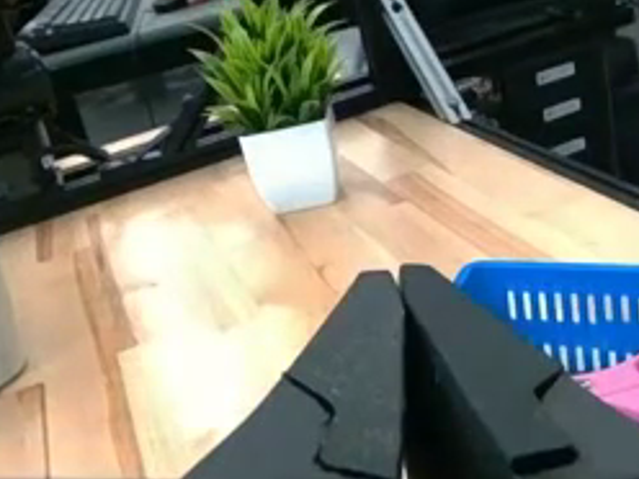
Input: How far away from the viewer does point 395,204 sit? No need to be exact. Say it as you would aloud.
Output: sixty-one centimetres
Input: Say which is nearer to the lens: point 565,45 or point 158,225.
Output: point 158,225
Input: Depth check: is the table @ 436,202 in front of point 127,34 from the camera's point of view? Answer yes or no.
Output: yes
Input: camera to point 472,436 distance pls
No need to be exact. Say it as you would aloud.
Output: seven centimetres
